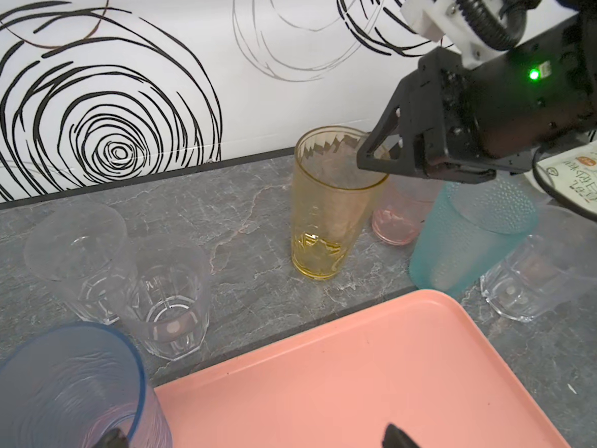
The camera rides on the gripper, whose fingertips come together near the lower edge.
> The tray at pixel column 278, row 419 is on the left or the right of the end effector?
right
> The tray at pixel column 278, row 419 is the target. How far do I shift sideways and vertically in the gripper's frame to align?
2.1 cm right / 17.2 cm down
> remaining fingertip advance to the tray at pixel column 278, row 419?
14.3 cm
